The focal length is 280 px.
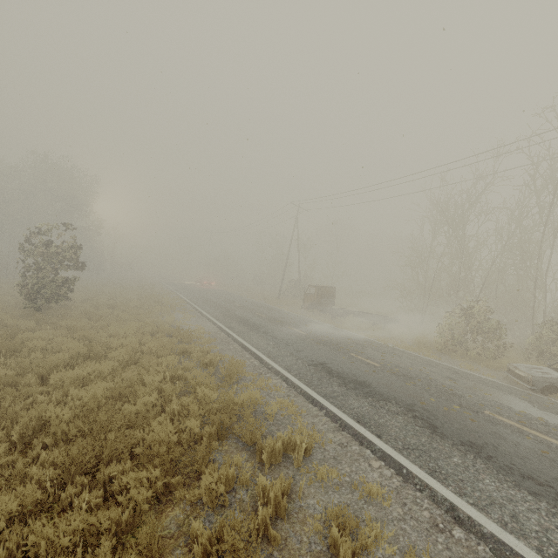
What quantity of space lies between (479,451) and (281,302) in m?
23.6

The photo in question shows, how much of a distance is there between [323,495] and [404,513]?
3.85ft

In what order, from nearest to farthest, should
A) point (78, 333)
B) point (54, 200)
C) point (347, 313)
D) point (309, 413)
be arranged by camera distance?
point (309, 413) < point (78, 333) < point (347, 313) < point (54, 200)

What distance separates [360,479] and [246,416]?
2673mm

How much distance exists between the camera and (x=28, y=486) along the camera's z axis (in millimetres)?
3723

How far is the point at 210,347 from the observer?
38.3 feet

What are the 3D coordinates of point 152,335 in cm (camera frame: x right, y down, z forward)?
(-597, 265, 1313)

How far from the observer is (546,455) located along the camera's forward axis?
215 inches

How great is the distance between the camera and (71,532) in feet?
10.7

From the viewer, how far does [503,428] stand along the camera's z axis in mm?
6367

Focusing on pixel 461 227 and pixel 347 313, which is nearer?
pixel 461 227

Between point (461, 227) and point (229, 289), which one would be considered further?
point (229, 289)

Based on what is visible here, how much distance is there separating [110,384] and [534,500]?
28.5 feet

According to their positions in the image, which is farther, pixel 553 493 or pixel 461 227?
pixel 461 227

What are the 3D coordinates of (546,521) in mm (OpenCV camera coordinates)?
(3775, 3430, 3941)

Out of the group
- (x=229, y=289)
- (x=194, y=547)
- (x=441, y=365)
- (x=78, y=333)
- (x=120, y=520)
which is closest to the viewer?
(x=194, y=547)

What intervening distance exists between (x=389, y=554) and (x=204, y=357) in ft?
23.2

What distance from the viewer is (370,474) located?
16.0 feet

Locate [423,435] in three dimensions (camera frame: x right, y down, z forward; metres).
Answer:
(3.05, 3.31, 5.90)

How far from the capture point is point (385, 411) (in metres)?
6.86

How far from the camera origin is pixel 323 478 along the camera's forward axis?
15.2 feet

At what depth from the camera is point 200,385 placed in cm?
697
